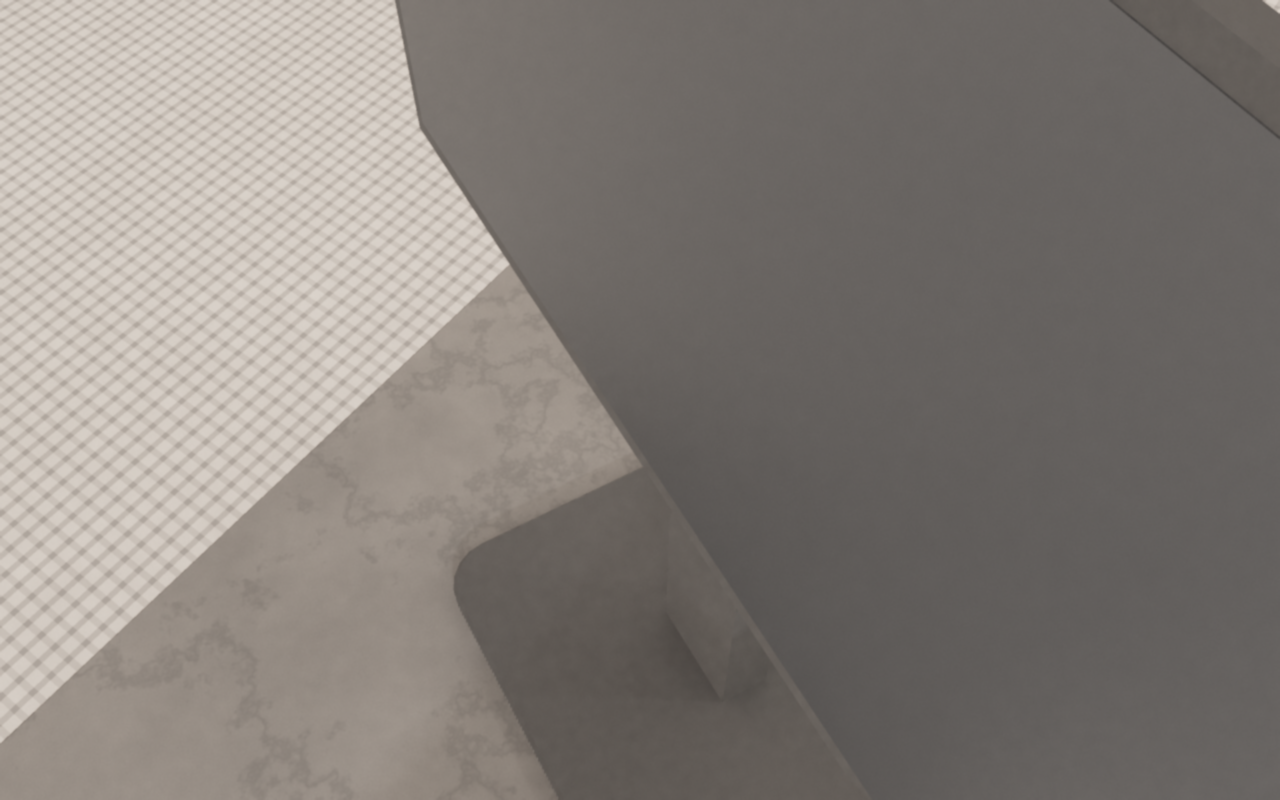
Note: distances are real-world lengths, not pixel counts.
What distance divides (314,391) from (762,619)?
1128mm

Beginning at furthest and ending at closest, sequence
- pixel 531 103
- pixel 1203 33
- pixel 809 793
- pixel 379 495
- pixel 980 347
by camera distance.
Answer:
pixel 379 495
pixel 809 793
pixel 531 103
pixel 980 347
pixel 1203 33

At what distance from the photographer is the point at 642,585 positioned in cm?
63.4

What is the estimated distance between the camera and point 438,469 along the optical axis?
0.686 meters

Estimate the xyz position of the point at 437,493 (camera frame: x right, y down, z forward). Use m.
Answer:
(-0.111, 0.051, 0.677)

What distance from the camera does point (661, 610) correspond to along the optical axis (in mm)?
626

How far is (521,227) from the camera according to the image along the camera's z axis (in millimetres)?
529

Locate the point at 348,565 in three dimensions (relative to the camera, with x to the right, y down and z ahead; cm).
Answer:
(-15.4, 8.8, 65.1)

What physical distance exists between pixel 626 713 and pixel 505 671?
0.209 feet

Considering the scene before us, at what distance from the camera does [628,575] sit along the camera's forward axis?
63.7 cm

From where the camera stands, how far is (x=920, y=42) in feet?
0.734

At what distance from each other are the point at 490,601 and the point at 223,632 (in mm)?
138

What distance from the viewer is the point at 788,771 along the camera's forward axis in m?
0.578

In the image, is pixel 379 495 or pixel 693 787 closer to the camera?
pixel 693 787

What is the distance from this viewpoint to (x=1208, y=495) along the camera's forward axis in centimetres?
20.4

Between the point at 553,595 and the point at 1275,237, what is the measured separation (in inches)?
19.47

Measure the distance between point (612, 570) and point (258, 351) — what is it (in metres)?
1.006

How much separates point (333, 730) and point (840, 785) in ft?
0.805

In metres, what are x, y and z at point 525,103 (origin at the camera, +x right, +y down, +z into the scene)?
(-0.042, -0.109, 0.452)

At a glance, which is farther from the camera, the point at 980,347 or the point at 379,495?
the point at 379,495

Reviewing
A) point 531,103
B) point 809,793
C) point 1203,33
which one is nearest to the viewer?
point 1203,33

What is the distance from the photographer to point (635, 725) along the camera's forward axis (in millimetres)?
591
